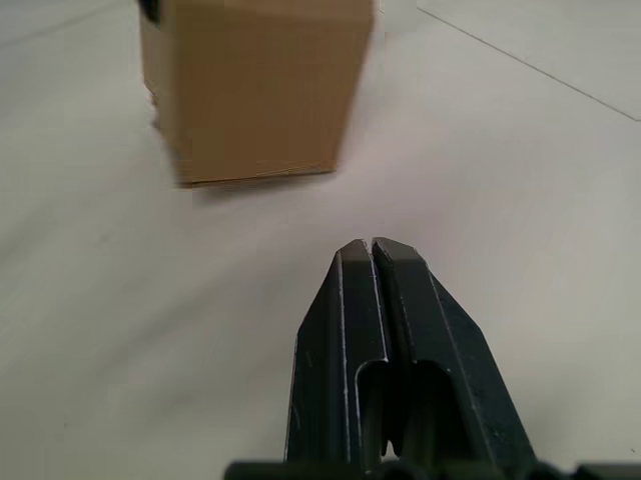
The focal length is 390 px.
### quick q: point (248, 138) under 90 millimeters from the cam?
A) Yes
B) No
B

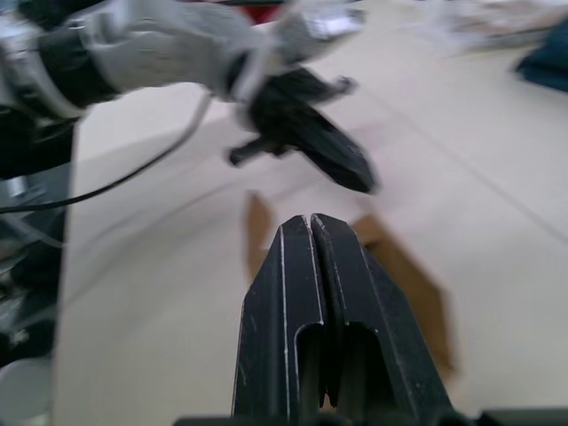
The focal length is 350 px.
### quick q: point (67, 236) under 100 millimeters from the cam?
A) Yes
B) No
B

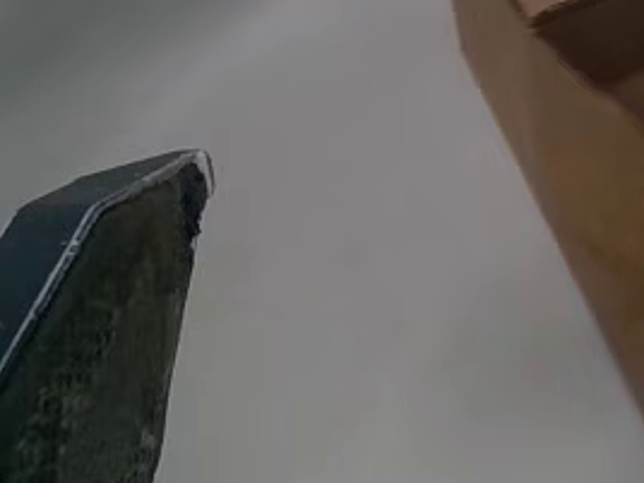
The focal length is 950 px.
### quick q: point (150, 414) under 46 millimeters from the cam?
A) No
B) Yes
A

